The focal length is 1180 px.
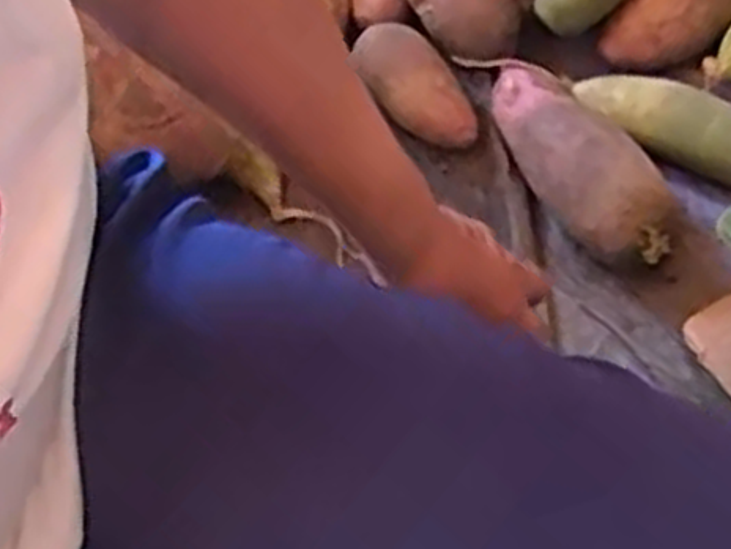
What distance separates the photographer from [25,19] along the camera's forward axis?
0.278 meters

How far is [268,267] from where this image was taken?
395mm

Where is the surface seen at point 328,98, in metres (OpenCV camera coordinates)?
(-0.016, -0.075, 0.505)

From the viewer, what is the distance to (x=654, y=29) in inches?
34.50

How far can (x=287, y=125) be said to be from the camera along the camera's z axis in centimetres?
50.9

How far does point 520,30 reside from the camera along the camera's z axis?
0.909 metres

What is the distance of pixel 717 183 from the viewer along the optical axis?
2.755ft

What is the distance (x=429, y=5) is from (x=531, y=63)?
93mm

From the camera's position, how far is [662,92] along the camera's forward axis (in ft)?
2.790

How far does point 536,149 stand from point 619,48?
5.96 inches

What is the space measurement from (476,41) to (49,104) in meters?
0.647

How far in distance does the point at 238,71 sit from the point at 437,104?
38.8 cm

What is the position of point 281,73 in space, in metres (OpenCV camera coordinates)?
(-0.035, -0.084, 0.490)

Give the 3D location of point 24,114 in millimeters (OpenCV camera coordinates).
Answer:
(-80, -38, 279)

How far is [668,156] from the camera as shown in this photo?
2.784 ft

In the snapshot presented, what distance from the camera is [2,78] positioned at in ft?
0.889
